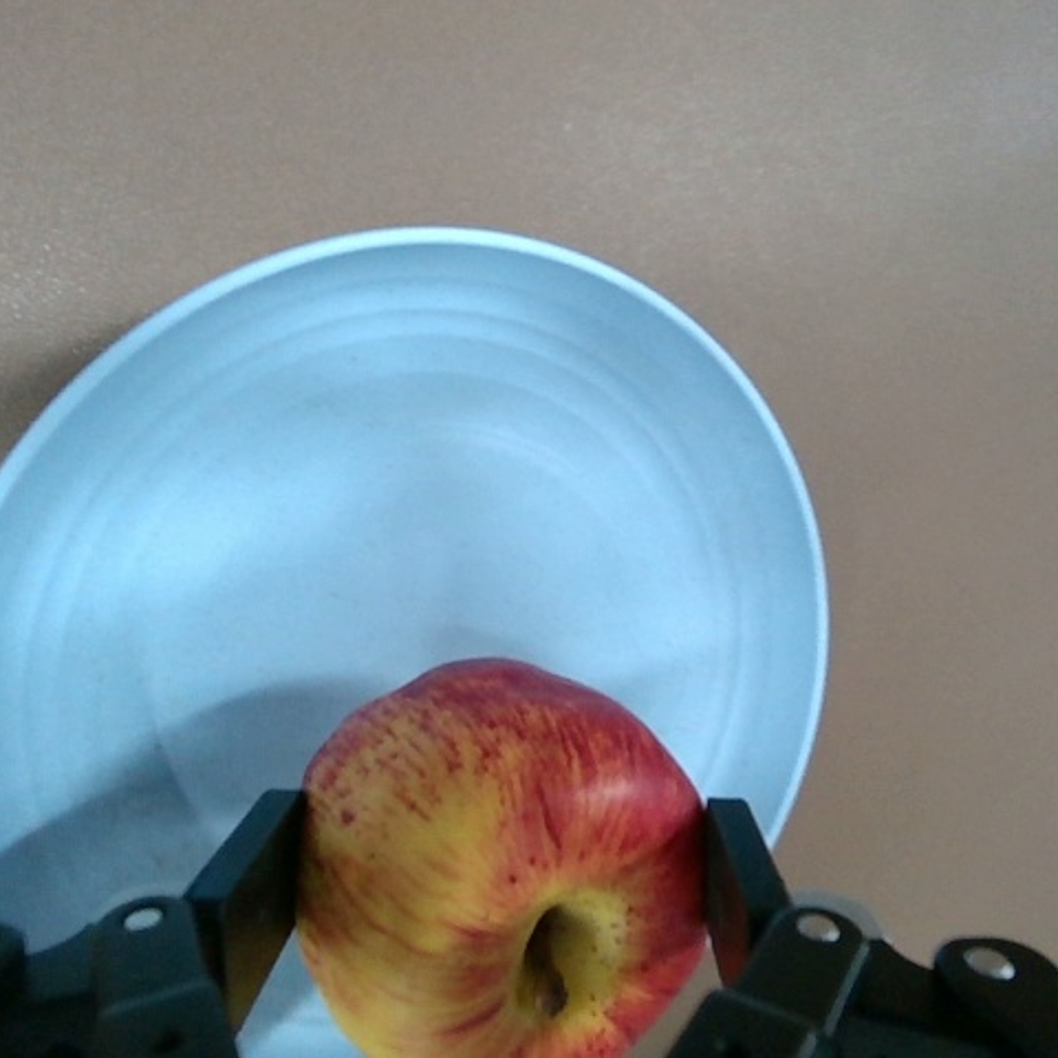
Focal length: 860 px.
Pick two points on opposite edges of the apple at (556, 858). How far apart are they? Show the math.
Physical size ≈ 6.7 cm
Edge pixels: (303, 858), (702, 858)
Size in pixels = 702 − 303 = 399 px
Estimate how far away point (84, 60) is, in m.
0.16
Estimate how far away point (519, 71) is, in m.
0.20
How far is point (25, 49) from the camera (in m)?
0.16
